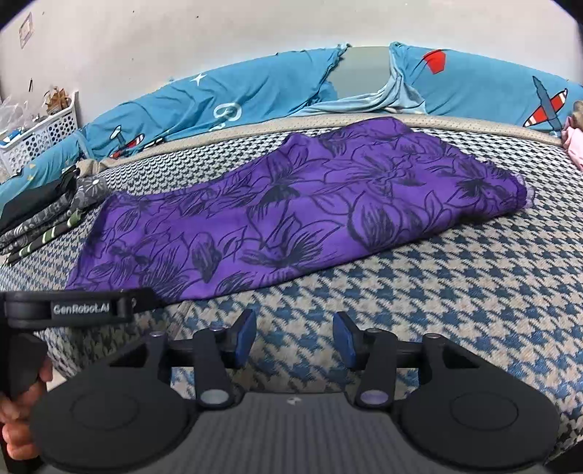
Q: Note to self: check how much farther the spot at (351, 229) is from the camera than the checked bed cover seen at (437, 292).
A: Something like 1.1 in.
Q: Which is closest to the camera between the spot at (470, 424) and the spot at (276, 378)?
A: The spot at (470, 424), I think.
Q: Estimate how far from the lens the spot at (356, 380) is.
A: Approximately 6.0 in.
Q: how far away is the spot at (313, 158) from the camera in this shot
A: Roughly 12.4 in.
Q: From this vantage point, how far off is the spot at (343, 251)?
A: 8.5 in from the camera.
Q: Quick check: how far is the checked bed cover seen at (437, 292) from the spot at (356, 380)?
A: I'd say 3.7 in.
